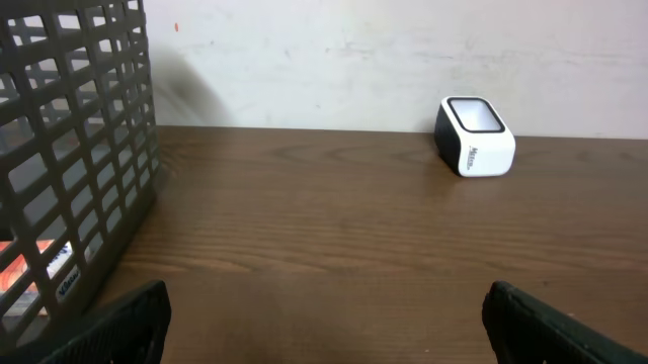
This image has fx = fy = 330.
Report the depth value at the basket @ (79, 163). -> 9 in or so.
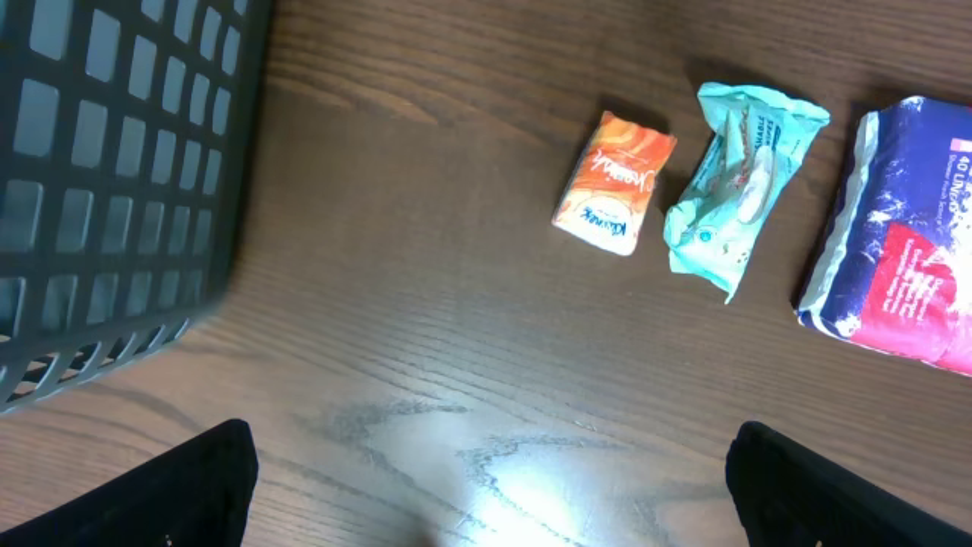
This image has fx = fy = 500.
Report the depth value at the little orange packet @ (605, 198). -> 11 in or so.
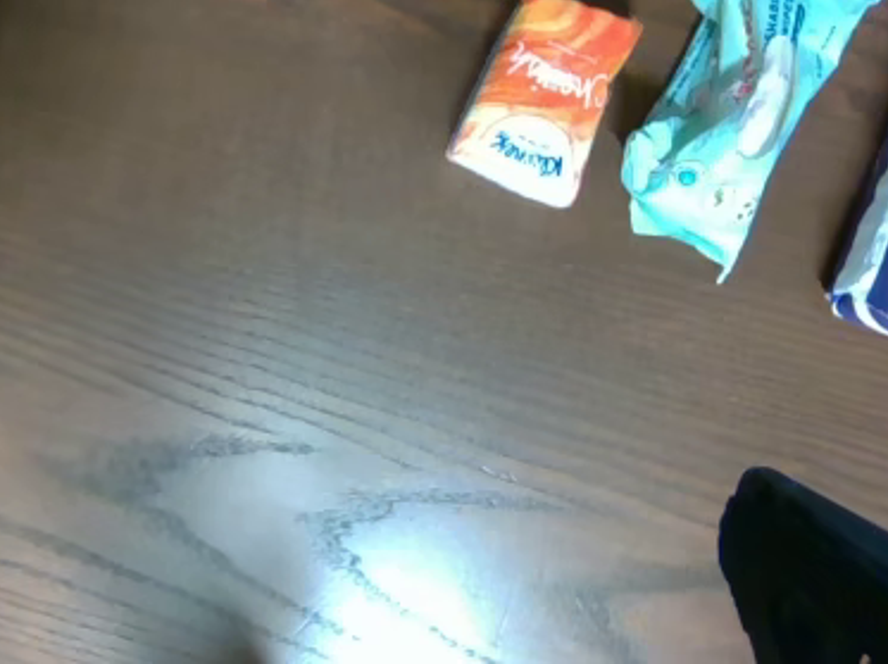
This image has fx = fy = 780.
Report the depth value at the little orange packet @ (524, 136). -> 11 in or so.
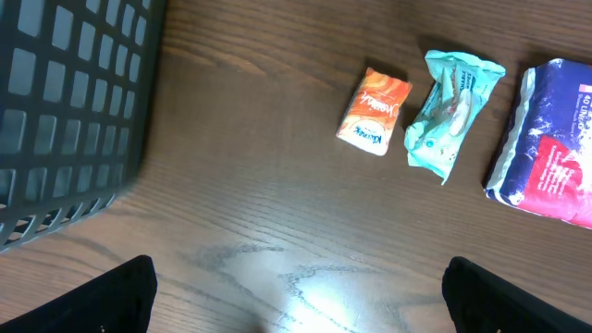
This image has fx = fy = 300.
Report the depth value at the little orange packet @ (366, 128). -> 11 in or so.
